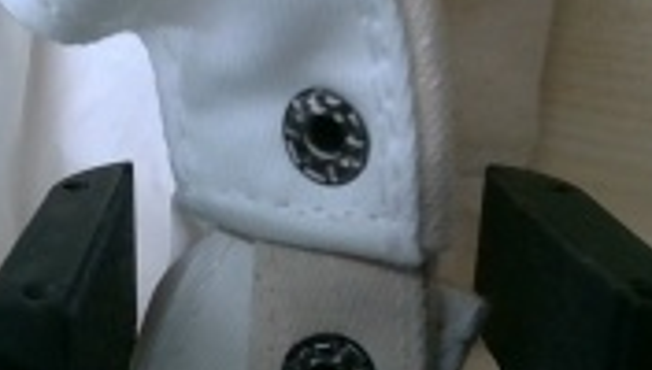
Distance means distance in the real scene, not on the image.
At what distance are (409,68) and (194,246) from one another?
35 mm

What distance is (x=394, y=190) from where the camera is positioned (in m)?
0.07

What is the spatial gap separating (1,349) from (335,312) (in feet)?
0.10

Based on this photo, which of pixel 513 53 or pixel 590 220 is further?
pixel 513 53

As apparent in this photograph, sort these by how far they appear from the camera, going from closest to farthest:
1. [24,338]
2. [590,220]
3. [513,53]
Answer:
[24,338] < [590,220] < [513,53]

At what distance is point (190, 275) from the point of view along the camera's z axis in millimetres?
87

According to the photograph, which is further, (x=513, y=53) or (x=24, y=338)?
(x=513, y=53)

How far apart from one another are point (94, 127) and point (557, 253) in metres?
0.14

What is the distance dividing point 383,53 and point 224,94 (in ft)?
0.06

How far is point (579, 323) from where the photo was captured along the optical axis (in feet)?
0.26

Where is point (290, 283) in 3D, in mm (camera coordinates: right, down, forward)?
(-4, 10, 82)

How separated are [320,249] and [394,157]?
0.044 ft

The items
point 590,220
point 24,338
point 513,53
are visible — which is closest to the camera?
point 24,338

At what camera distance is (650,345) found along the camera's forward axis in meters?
0.07

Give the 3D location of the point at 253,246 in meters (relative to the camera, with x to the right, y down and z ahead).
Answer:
(-0.008, 0.006, 0.085)

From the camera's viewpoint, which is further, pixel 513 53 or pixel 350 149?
pixel 513 53

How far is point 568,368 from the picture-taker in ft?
0.27

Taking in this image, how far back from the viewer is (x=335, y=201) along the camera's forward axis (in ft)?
0.26

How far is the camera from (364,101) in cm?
7.3

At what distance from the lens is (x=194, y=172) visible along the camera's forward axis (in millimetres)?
87

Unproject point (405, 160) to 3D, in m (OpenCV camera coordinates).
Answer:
(0.007, -0.002, 0.073)

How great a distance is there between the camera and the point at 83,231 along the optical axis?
8.2cm
